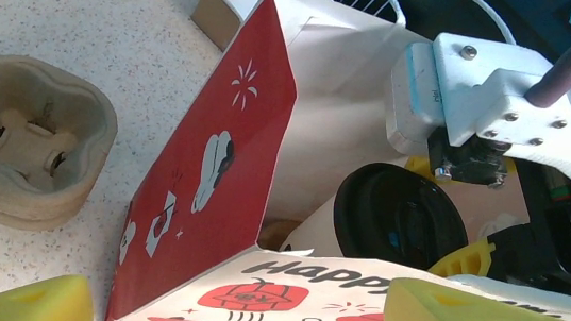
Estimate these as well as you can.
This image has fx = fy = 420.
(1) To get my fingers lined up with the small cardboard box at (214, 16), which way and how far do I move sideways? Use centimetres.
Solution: 3.0cm left
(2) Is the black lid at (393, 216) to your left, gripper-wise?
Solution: no
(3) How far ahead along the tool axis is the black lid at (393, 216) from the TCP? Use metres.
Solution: 0.126m
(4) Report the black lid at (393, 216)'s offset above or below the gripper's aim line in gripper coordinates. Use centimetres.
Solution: 7.0cm down
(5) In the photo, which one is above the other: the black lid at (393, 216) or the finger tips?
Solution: the black lid at (393, 216)
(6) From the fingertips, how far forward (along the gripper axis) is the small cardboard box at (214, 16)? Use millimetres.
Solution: 434mm
